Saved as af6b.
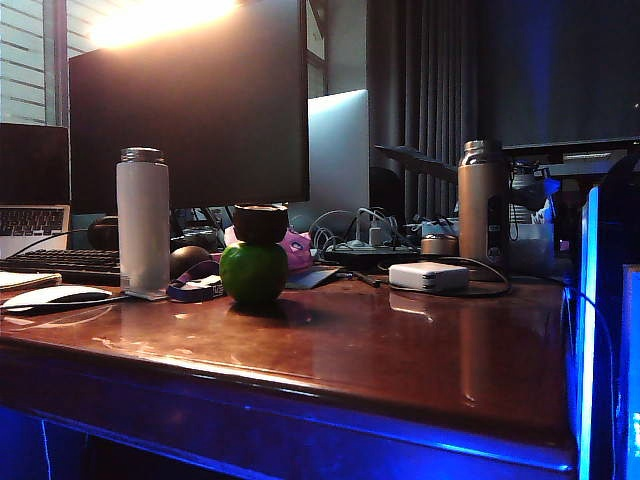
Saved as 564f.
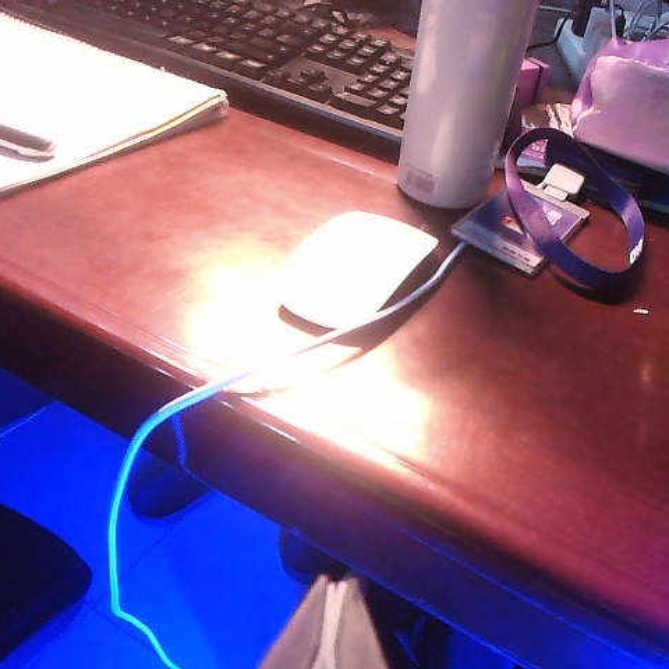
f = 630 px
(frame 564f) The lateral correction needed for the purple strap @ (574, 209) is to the right.
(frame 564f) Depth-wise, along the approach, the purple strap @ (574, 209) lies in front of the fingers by 366 millimetres.
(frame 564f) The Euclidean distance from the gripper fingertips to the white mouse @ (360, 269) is 244 millimetres.
